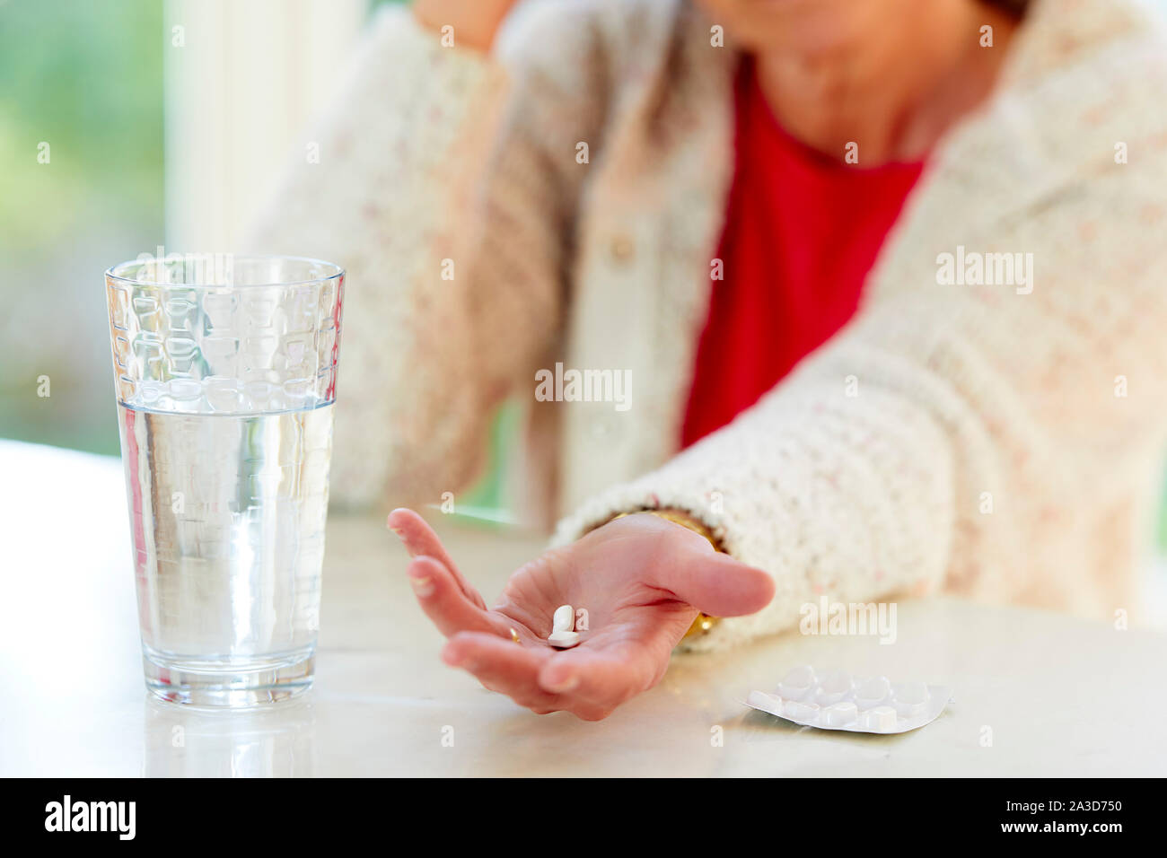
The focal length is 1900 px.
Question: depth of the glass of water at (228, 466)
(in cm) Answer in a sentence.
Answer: The range from the camera to the glass of water at (228, 466) is 61.7 centimetres.

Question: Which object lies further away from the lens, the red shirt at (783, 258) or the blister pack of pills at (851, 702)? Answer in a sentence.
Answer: Of the pair the red shirt at (783, 258) and the blister pack of pills at (851, 702), the one farther out is the red shirt.

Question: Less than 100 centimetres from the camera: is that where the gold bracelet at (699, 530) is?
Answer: Yes

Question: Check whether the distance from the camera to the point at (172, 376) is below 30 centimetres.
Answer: No

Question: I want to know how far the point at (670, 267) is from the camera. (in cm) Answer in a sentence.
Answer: As far as I can tell, the point at (670, 267) is 113.2 centimetres from the camera.

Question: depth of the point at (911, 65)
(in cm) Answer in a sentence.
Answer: The depth of the point at (911, 65) is 116.1 centimetres.

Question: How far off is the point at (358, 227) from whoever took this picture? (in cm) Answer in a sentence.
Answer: From the lens, the point at (358, 227) is about 108.9 centimetres away.

